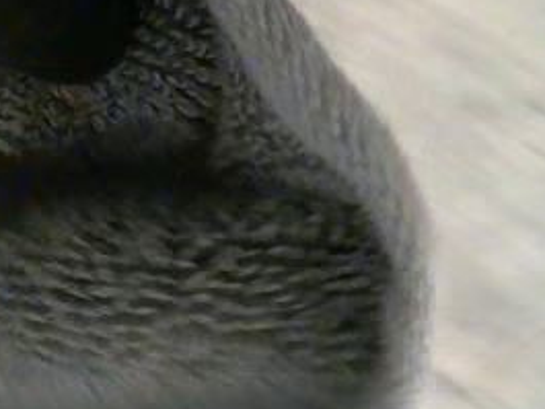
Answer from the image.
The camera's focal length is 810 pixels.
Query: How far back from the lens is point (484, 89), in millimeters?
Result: 553 mm
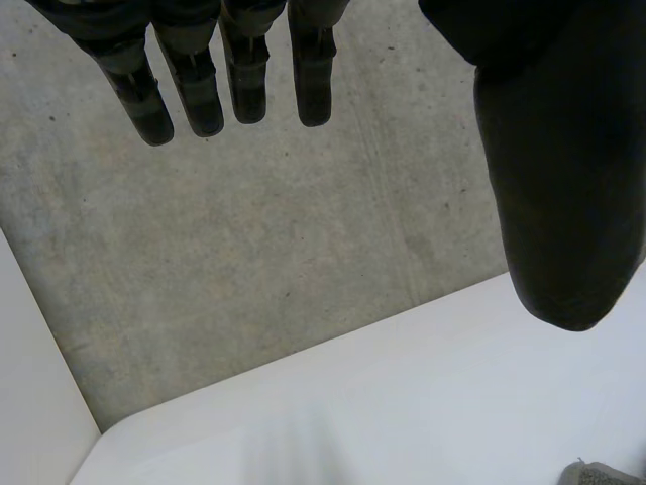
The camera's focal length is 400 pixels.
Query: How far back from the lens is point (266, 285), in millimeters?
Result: 655 mm
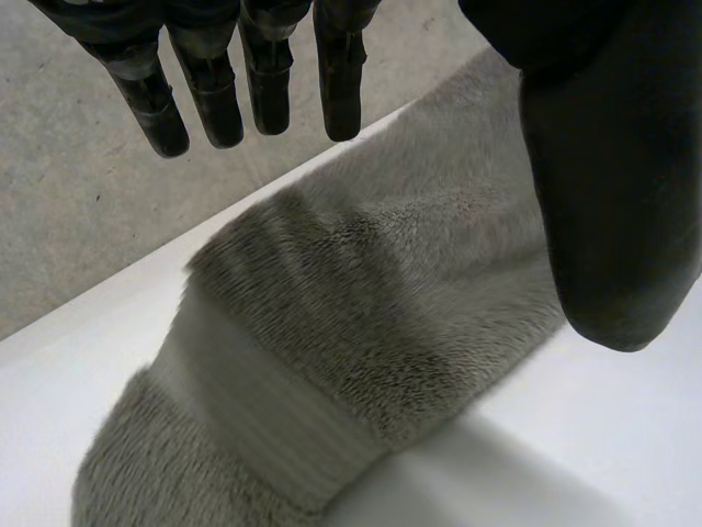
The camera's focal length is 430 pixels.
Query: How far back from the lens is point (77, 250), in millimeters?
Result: 581 mm
